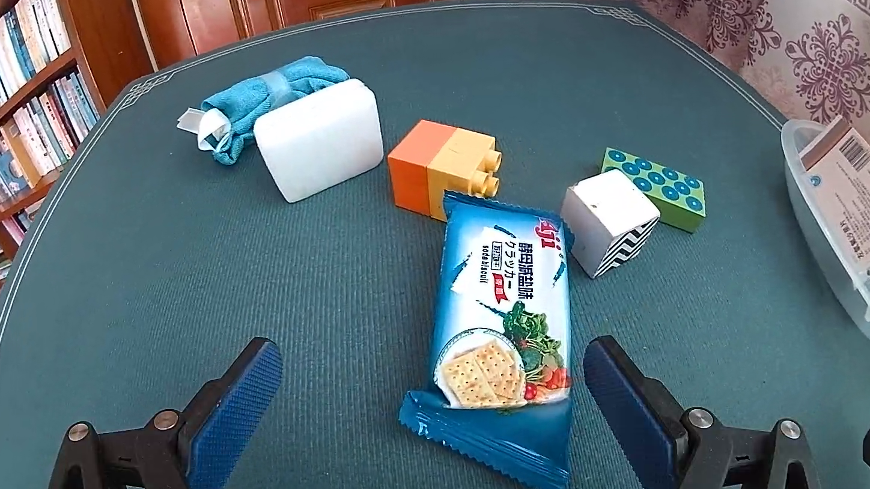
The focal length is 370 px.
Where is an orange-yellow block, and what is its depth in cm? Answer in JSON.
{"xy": [437, 158], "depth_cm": 15.3}
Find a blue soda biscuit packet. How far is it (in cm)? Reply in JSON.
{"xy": [497, 402], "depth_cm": 9.8}
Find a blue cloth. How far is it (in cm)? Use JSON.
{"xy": [250, 98], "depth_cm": 19.3}
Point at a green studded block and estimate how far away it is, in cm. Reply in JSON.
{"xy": [678, 196], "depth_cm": 15.6}
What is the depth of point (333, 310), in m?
0.145
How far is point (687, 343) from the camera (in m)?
0.123
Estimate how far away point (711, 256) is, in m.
0.150
